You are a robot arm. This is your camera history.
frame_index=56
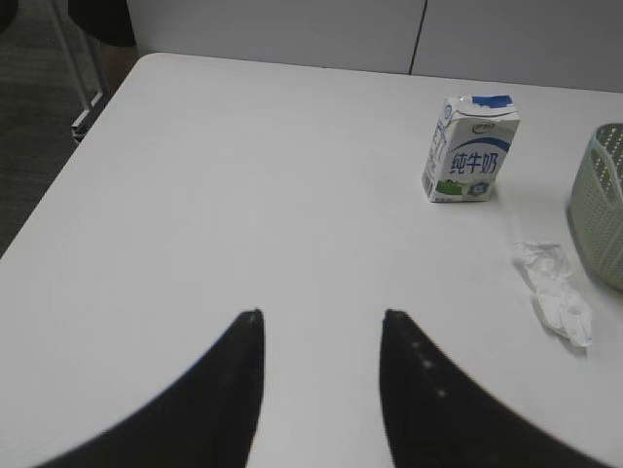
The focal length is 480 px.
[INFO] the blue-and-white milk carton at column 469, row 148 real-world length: 11.5 centimetres
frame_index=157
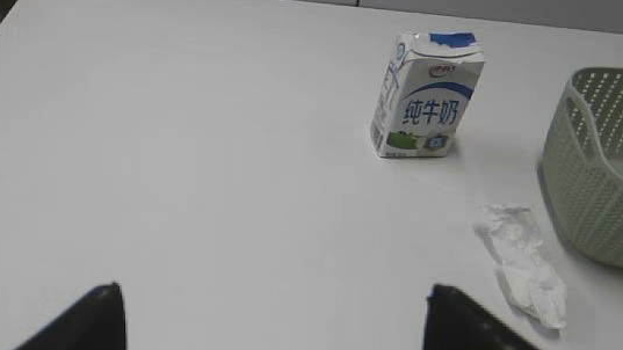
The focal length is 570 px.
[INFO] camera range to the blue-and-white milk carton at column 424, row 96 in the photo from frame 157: 47.3 centimetres
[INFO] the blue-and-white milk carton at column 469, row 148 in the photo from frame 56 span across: 7.4 centimetres
